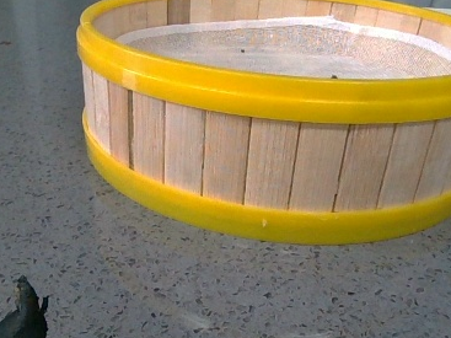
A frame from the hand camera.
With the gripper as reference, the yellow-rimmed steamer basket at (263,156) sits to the right.
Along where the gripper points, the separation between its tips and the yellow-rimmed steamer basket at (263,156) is 9 centimeters.
